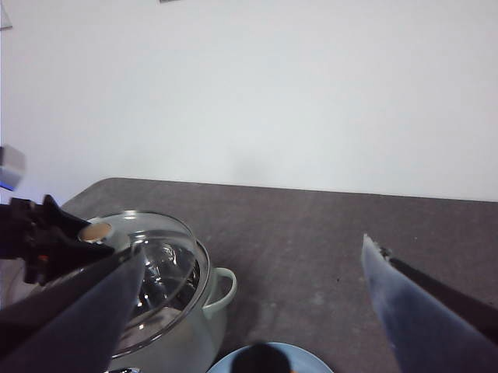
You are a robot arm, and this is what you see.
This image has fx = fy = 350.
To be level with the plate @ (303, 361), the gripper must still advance 232 millimetres.
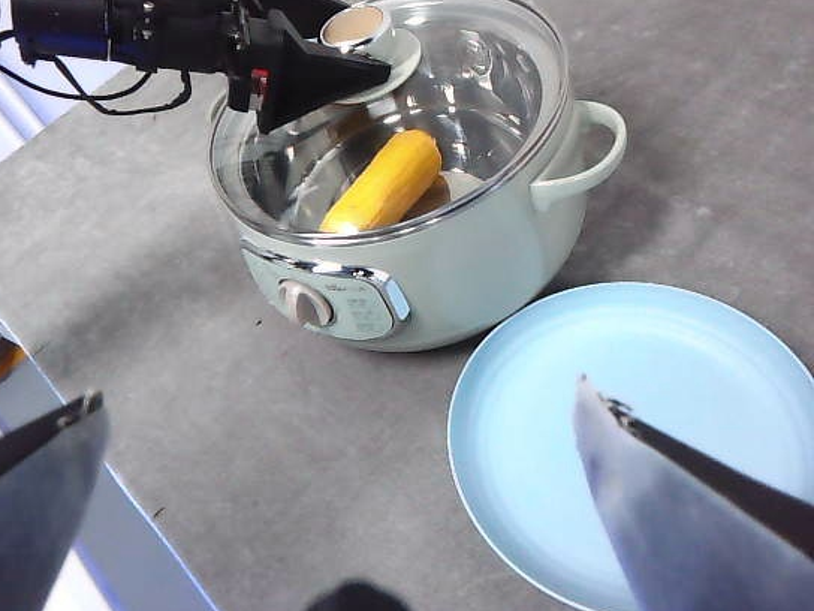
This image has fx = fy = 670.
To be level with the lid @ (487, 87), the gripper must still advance 377 millimetres.
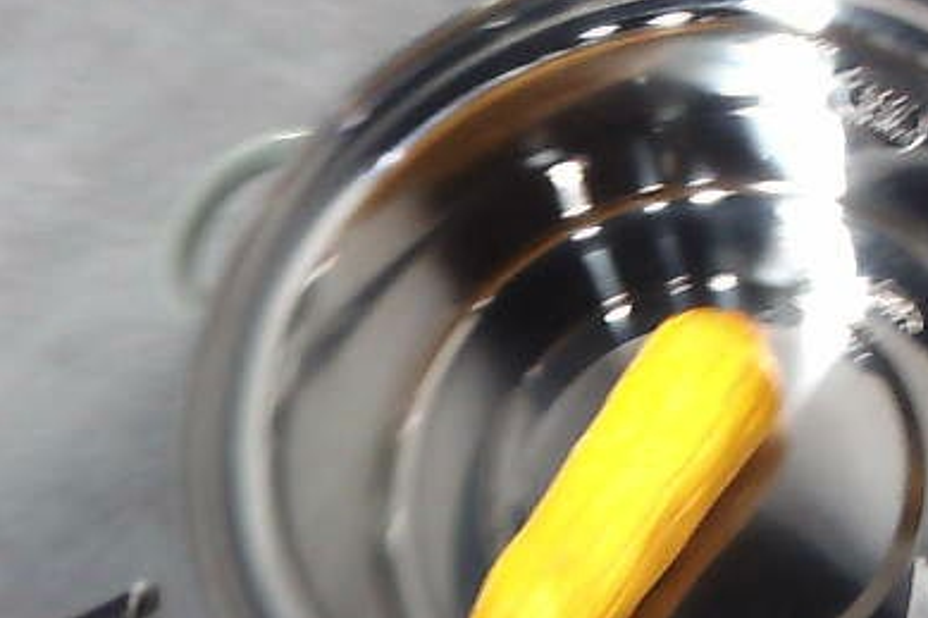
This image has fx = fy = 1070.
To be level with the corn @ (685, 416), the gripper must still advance 147 millimetres.
